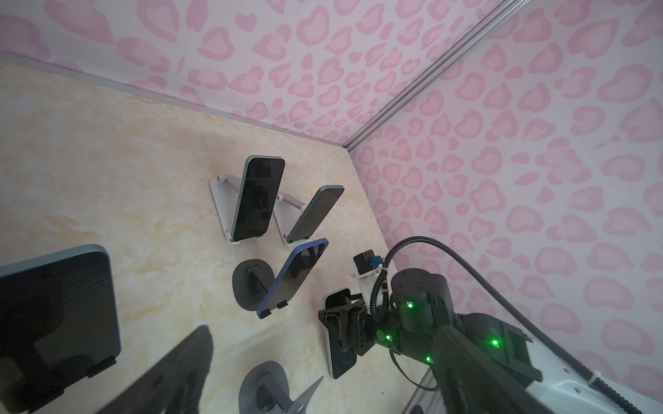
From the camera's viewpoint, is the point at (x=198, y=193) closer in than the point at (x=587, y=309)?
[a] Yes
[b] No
a

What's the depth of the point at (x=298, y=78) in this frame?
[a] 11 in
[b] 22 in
b

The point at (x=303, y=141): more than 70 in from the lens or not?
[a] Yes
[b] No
b

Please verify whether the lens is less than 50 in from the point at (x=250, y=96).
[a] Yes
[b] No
a

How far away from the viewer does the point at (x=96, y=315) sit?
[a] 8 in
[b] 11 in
a

